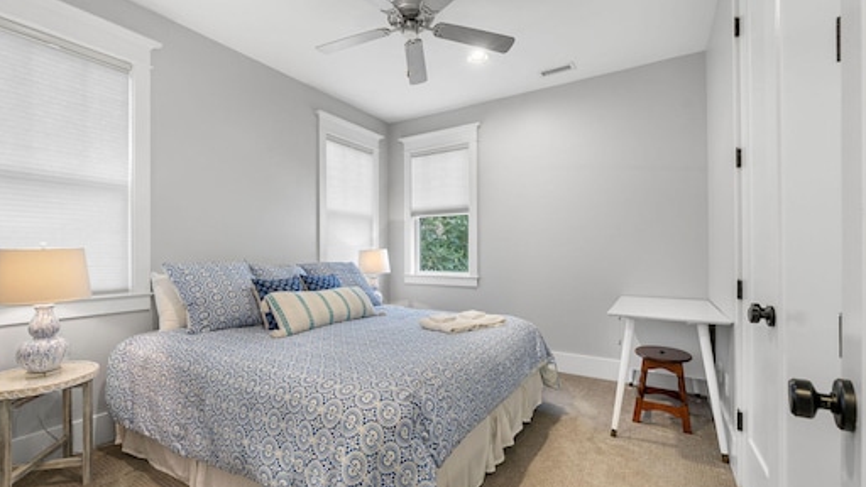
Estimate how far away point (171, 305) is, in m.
2.602
